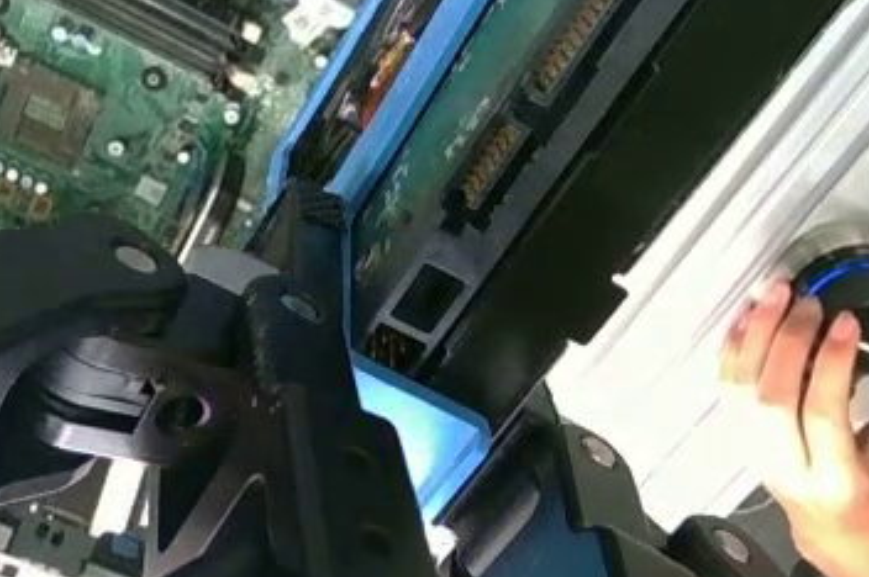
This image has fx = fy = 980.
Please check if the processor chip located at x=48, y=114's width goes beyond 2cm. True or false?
true

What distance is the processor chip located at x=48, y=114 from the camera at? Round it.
It's 45cm away.

